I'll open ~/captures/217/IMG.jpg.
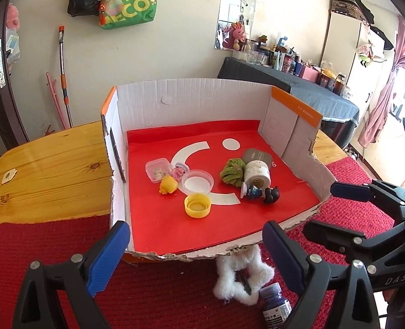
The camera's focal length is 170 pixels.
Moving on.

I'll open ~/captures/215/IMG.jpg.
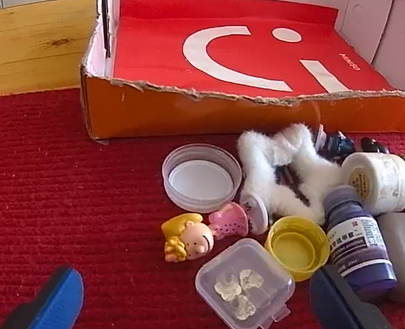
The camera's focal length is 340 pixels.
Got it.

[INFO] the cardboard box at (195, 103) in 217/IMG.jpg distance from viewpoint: 28.0 cm
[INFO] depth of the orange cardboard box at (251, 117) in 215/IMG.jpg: 18.8 cm
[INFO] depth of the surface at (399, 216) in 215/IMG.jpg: 15.5 cm
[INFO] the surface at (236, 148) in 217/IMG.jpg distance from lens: 30.4 cm
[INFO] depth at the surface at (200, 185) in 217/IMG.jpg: 22.9 cm
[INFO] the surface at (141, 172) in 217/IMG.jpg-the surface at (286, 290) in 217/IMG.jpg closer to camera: the surface at (286, 290) in 217/IMG.jpg
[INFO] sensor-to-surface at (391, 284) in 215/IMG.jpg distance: 12.5 cm
